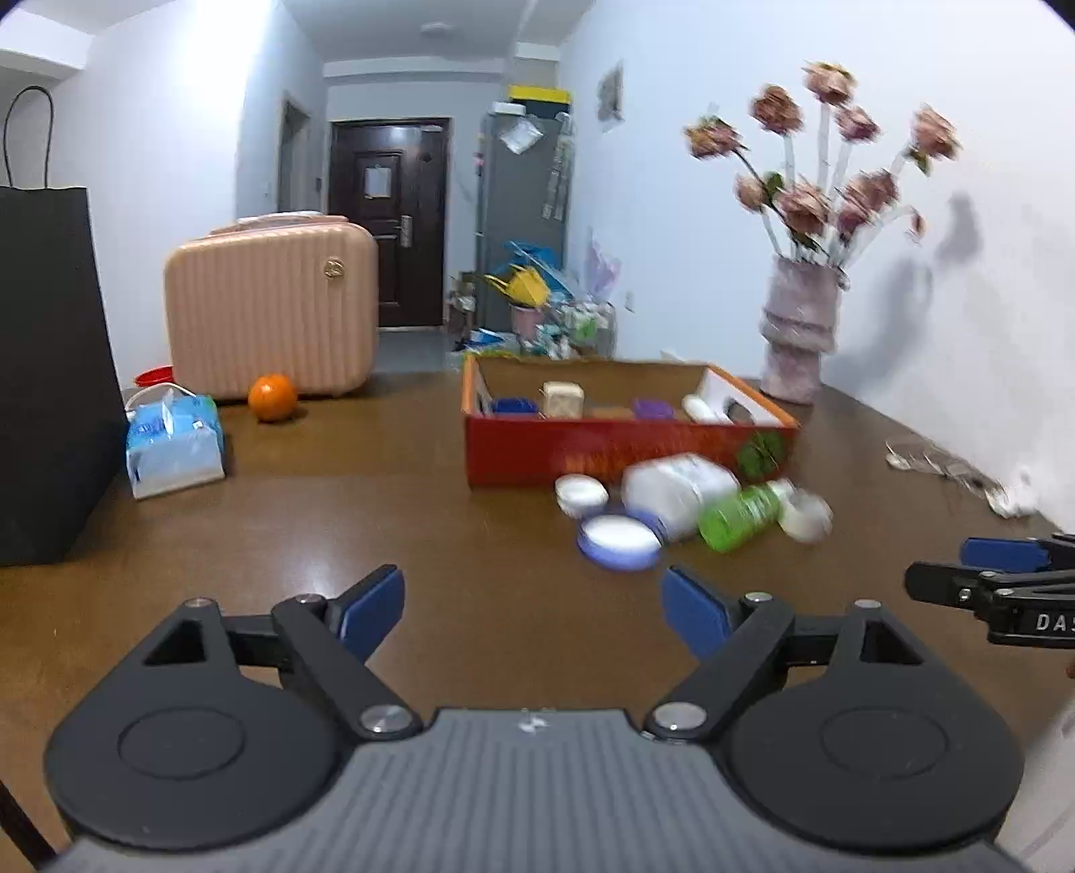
In the camera's view, which way would the jar need to slide to line up with the vase: left or right? Answer: right
If this photo were cut into a left photo and a right photo, which one, left or right, would the cup mostly fit into? Answer: right
If the tissue pack were dragged vertically to the bottom of the photo, would the bottom-right quarter contain it? Answer: no
If you nudge a selection box from the lid to the cup on this image using arrow keys, do you press left or right? Answer: right
Nudge the vase a little leftward in the picture: are the lid and the vase then further apart or closer together? Answer: closer together
In this photo, which edge of the tissue pack faces toward the jar: right or left? Answer: right
